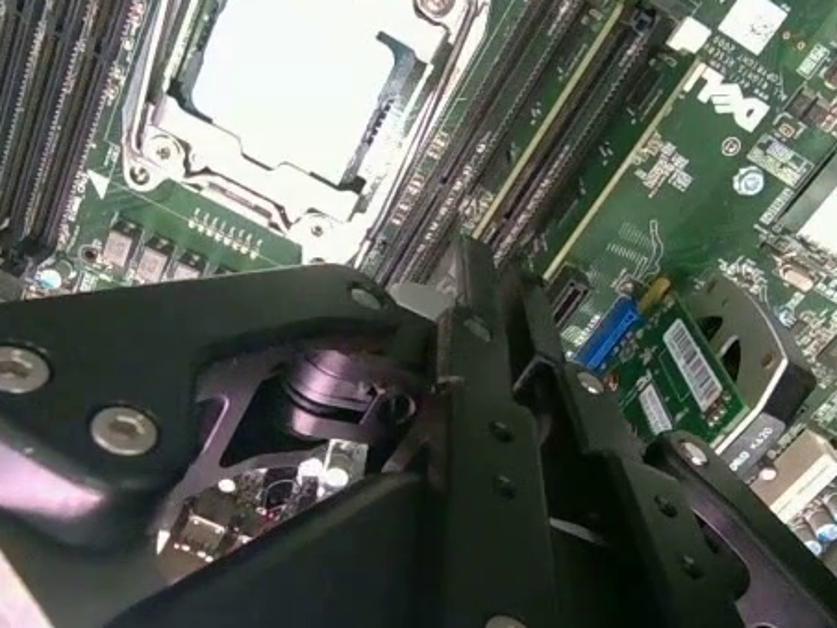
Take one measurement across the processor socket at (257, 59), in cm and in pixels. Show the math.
Actual size ~ 7.6 cm
Edges: (152, 29), (438, 112)
Size in pixels = sqrt((438 - 152)**2 + (112 - 29)**2) = 298 px
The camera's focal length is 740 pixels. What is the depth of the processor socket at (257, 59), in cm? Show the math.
Depth = focal length * actual size / size in pixels = 740 * 7.6 / 298 = 18.9 cm
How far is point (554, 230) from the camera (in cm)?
19.4
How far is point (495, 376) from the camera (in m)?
0.113
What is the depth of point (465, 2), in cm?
18.0
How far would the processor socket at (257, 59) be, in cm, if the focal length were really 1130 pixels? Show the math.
Depth = focal length * actual size / size in pixels = 1130 * 7.6 / 298 = 28.8 cm
